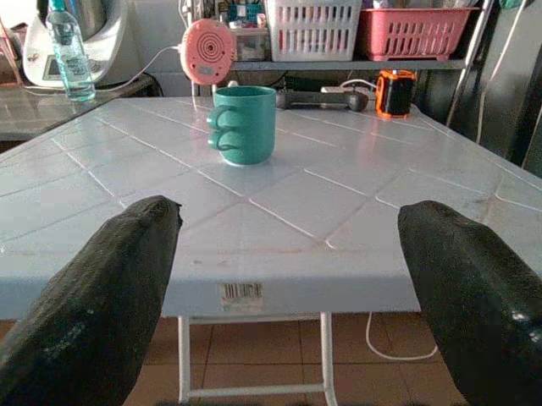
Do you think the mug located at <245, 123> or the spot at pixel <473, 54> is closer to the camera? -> mug located at <245, 123>
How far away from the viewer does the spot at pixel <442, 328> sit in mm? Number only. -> 77
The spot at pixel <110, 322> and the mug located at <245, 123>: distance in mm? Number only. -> 381
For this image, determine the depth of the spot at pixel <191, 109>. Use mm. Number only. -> 777
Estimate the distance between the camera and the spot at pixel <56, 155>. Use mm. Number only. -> 502
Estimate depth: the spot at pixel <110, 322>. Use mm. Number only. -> 61
